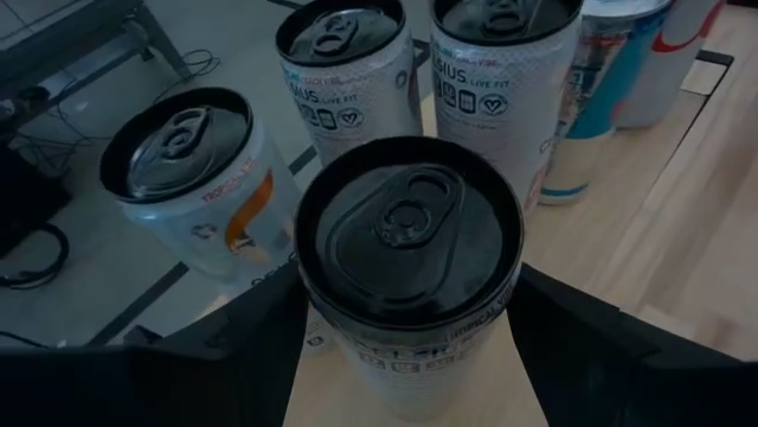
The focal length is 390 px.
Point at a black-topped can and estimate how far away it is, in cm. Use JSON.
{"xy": [408, 256], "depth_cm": 8.5}
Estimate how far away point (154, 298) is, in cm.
144.8
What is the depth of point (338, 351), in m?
0.237
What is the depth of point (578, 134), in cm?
21.2
